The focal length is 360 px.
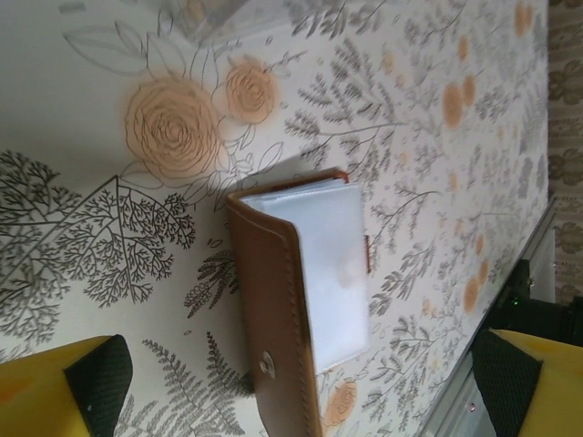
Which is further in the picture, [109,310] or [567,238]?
[567,238]

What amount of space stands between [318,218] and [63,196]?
101 millimetres

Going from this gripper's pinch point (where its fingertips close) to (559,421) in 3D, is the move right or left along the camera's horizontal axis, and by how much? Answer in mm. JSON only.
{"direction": "right", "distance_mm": 47}

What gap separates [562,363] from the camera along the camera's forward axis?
0.069m

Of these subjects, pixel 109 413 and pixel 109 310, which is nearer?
pixel 109 413

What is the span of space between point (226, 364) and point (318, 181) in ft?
0.337

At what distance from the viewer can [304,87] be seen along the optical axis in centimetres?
18.5

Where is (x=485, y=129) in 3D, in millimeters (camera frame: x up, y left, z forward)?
(94, -201, 371)

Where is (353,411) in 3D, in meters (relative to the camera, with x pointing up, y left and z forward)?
(-0.134, -0.041, 0.244)

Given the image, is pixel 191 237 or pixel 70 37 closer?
pixel 70 37

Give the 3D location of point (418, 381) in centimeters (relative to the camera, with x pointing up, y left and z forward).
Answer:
(-14.4, -11.0, 31.2)

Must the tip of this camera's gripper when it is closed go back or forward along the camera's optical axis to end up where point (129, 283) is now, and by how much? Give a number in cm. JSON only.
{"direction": "forward", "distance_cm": 3.8}

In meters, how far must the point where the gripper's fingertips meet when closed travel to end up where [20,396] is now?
0.059

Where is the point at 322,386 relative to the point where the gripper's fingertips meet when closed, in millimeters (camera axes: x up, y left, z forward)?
(-69, -16, 124)

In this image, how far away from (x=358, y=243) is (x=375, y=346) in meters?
0.110

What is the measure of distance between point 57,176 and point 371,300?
20.0 cm

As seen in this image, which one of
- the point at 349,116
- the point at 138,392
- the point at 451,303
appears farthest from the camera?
the point at 451,303

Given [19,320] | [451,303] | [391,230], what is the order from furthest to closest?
[451,303], [391,230], [19,320]

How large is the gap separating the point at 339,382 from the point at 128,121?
7.71 inches

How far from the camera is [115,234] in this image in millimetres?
127

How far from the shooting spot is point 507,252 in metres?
0.469

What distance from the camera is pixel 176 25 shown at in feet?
0.444

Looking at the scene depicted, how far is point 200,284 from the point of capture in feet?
0.500

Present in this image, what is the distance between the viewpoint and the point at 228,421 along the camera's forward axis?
16.9 cm

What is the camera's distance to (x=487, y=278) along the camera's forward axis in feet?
1.379

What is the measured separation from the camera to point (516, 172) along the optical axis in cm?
46.4

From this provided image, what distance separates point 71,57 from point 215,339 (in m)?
0.122
